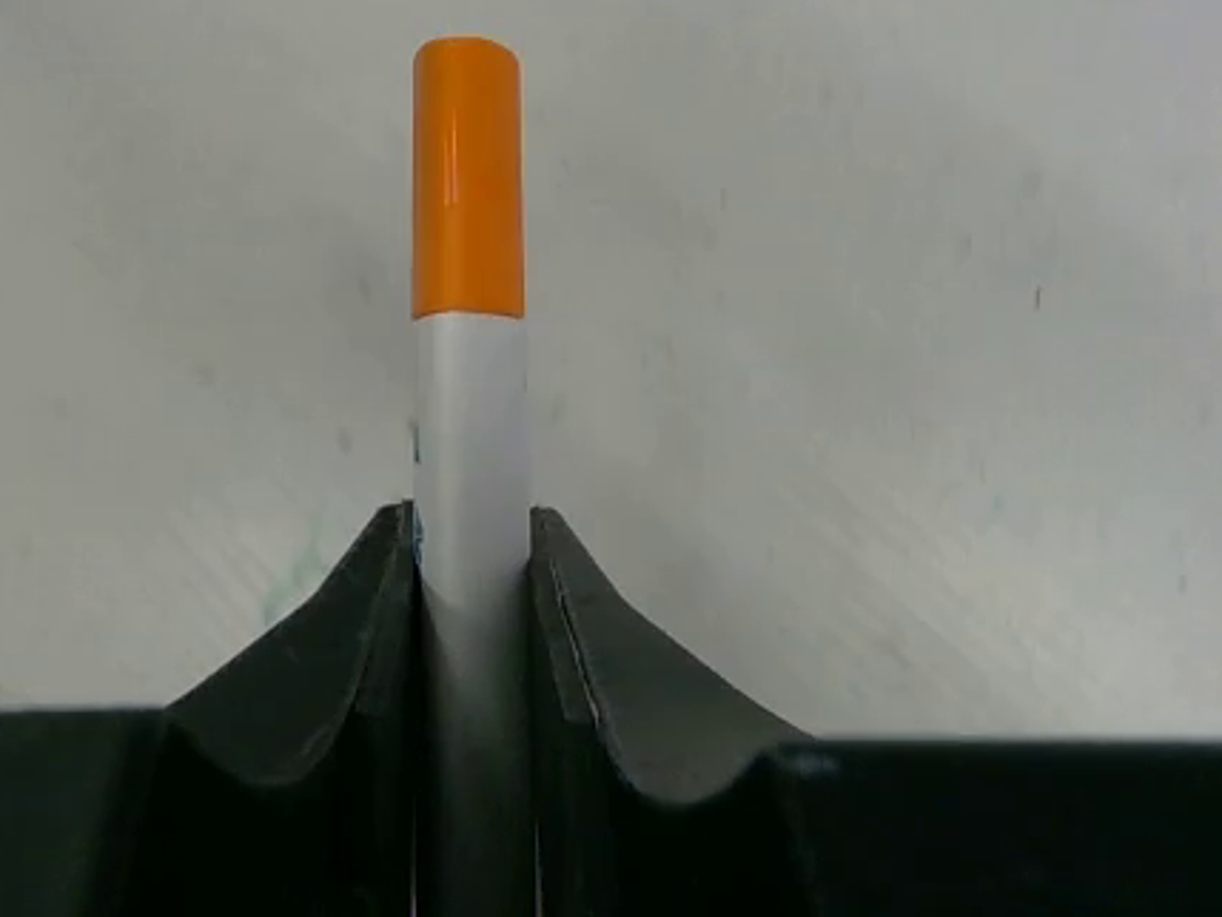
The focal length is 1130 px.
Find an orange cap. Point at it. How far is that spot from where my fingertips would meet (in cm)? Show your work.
Where the fingertips would meet: pixel (470, 489), depth ≈ 14.9 cm
Orange cap: pixel (468, 78), depth ≈ 12.2 cm
Forward = object depth - fingertip depth = 12.2 - 14.9 = -2.7 cm
Right of the fingertips ≈ 0.0 cm
Down from the fingertips ≈ -4.8 cm
Total distance = √(forward² + right² + down²) = √((-2.7)² + 0.0² + (-4.8)²) = 5.5 cm
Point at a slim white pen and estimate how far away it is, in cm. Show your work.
Pixel: (474, 832)
Edge pixels: (417, 528), (528, 528)
Apparent size = 528 - 417 = 111 px
Physical size ≈ 1.1 cm
Distance from the camera = focal length × physical size / apparent size = 1130 × 1.1 / 111 = 11.2 cm
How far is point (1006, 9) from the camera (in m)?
0.242
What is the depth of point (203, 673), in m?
0.241
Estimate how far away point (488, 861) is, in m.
0.103
